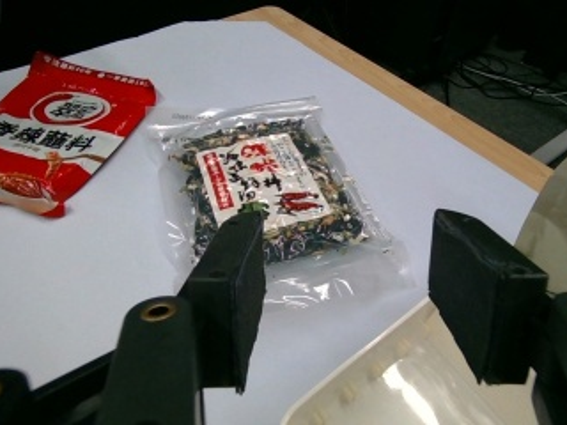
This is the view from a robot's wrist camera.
Tell which is farther away: the spot at (372, 54) or the spot at (342, 358).
spot at (372, 54)

Which one's further back, the spot at (544, 174) or the spot at (339, 330)?
spot at (544, 174)

What's the camera depth reading for the spot at (195, 241), in cm? Round it.
32

Need depth of the spot at (227, 342) from the camera. Answer in cm. Round it.
7

So how far away from us is the spot at (137, 229) in this picture, in cm? Round it.
35

